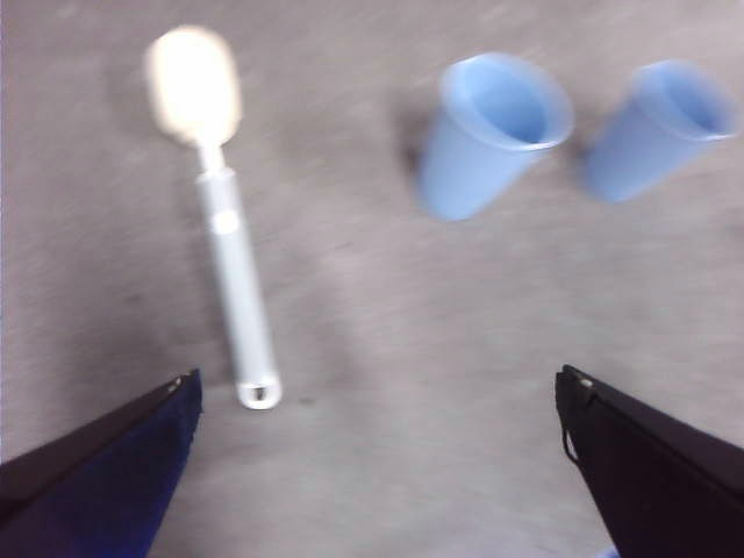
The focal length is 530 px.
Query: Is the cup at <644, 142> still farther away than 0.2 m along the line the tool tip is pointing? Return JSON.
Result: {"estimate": true}
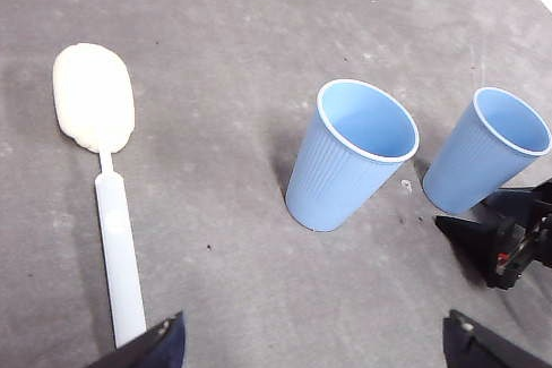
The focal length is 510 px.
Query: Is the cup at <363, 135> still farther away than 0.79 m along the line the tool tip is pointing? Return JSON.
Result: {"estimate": false}
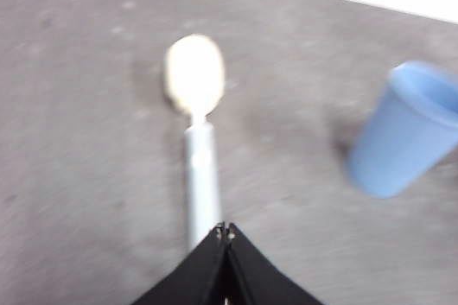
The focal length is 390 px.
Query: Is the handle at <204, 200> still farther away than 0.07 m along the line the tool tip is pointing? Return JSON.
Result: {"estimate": true}
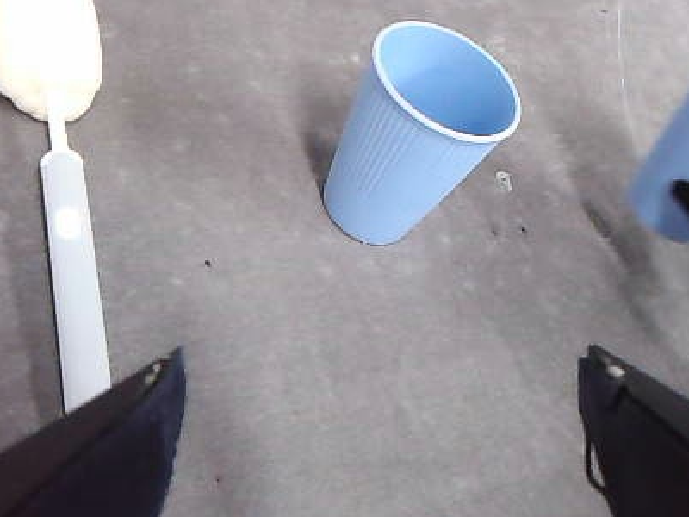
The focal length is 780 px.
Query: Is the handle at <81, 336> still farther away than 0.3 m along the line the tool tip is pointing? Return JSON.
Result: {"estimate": false}
